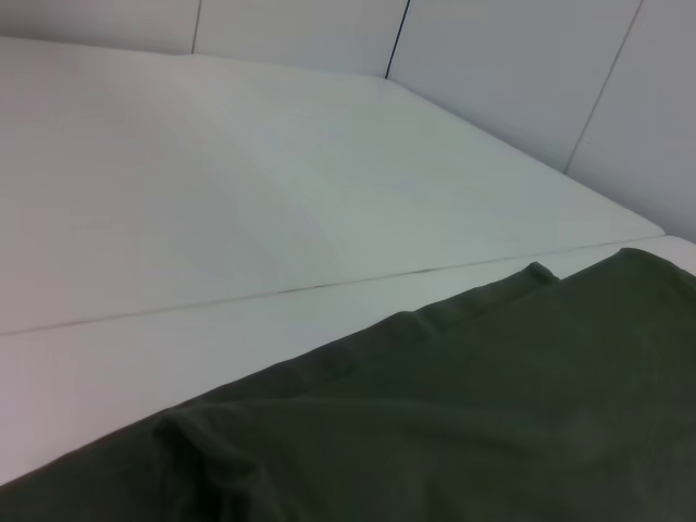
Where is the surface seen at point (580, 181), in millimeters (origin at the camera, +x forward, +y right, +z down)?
(997, 358, -127)

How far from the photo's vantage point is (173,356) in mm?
371

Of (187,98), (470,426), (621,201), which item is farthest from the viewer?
(621,201)

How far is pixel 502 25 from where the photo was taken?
1.055 metres

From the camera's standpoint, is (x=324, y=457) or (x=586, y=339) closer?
(x=324, y=457)

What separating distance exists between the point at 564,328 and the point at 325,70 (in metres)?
0.754

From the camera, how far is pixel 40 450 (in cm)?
29.2

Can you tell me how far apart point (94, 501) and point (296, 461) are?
0.093 m

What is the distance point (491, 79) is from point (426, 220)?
0.520 metres

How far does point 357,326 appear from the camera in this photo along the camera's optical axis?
44.9 centimetres

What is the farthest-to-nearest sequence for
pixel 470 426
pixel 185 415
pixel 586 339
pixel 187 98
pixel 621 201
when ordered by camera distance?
1. pixel 621 201
2. pixel 187 98
3. pixel 586 339
4. pixel 470 426
5. pixel 185 415

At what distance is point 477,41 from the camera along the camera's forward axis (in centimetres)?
109.2

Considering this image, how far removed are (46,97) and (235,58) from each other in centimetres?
40.6

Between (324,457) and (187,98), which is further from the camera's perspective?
(187,98)

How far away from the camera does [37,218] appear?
463mm

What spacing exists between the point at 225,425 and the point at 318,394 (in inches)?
2.52

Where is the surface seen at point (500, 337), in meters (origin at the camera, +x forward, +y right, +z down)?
(0.487, 0.117, 0.053)

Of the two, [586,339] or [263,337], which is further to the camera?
[586,339]

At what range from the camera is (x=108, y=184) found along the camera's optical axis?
537mm

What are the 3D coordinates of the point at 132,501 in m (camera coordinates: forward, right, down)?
(0.280, -0.087, 0.099)

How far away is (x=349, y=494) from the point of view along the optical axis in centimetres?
31.6

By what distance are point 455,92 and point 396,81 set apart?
13.1cm

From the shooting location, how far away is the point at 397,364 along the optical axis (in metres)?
0.421
